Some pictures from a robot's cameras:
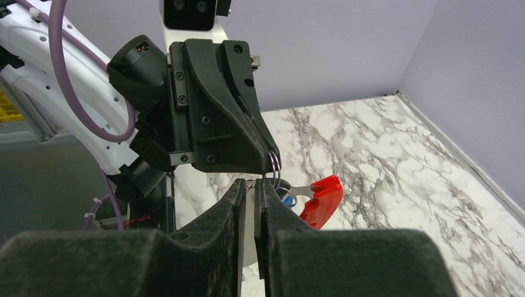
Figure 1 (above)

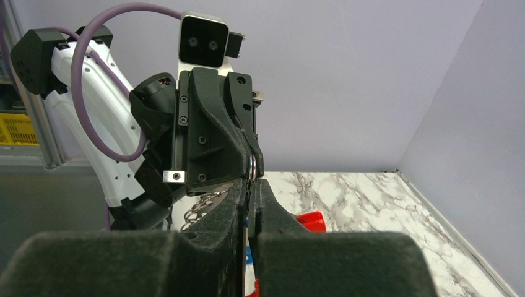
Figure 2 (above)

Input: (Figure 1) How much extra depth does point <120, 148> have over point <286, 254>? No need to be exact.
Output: Point <120, 148> is farther by 15 inches.
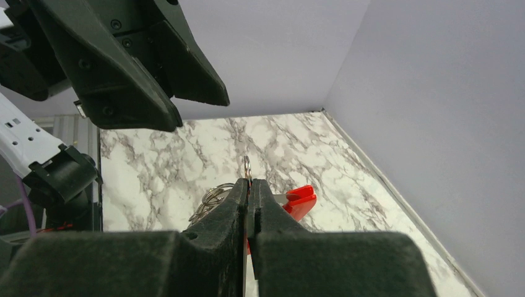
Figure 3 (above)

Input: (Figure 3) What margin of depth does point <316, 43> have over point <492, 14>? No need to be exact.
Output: My estimate is 11 inches.
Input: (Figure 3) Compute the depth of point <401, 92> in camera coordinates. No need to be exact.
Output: Close to 29 inches.
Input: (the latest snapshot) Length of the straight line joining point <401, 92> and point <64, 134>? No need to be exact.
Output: Around 34 inches.
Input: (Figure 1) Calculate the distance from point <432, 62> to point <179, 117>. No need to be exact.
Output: ~32 inches
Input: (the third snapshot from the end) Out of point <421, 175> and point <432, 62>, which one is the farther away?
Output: Point <432, 62> is the farther one.
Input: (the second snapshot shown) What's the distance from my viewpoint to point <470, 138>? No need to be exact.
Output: Its depth is about 27 inches.
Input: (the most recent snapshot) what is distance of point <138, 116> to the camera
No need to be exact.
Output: Close to 6 inches.
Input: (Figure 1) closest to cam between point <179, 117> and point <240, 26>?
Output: I'd say point <179, 117>.
